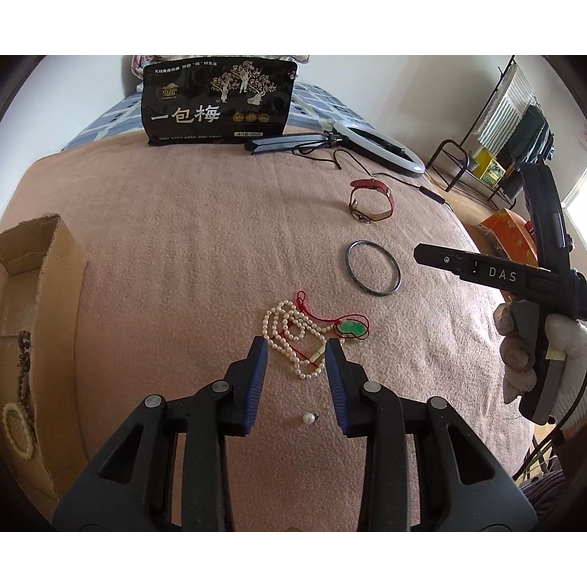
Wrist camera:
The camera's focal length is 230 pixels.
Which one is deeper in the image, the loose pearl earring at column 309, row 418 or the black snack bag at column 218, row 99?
black snack bag
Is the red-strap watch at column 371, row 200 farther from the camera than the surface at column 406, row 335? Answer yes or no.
Yes.
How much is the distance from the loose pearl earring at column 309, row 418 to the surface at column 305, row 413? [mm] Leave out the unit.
5
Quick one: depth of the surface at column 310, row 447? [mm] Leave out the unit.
131
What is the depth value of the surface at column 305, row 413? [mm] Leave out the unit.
145
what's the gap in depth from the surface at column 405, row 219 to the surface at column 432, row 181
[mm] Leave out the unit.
1057
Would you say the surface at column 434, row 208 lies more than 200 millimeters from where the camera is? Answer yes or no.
Yes.
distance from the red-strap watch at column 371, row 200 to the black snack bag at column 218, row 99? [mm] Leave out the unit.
285
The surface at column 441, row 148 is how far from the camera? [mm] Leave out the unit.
1304
